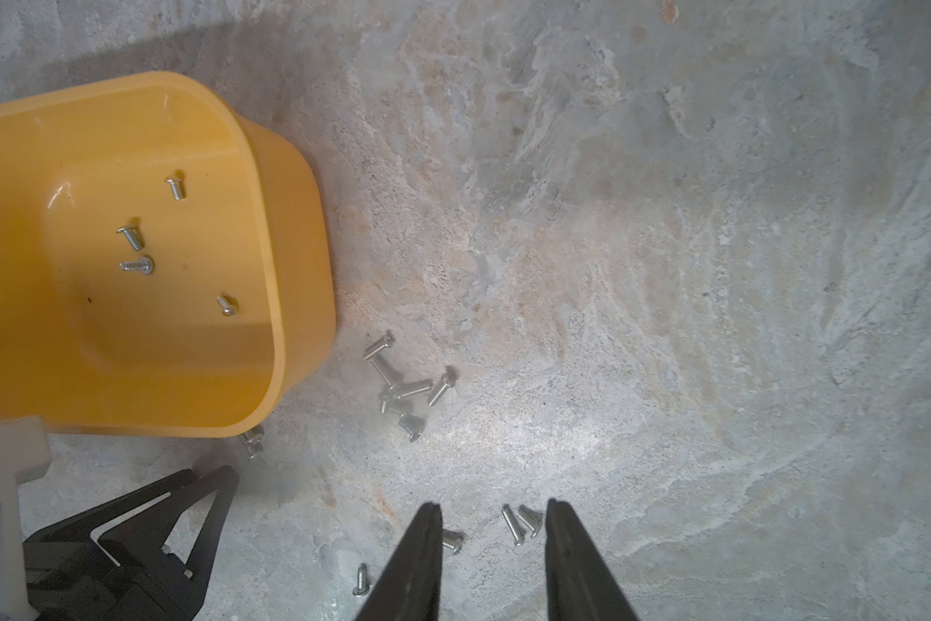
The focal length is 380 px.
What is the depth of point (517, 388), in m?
0.232
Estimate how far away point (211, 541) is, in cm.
26.4
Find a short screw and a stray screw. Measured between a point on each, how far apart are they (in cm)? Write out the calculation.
Short screw: pixel (384, 342), depth ≈ 24.1 cm
Stray screw: pixel (508, 514), depth ≈ 24.6 cm
Offset across the image ≈ 13.1 cm
Depth offset = 24.6 - 24.1 = 0.5 cm
Total distance = √(offset across the image² + depth offset²) = √(13.1² + 0.5²) = 13.1 cm
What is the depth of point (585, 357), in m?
0.221
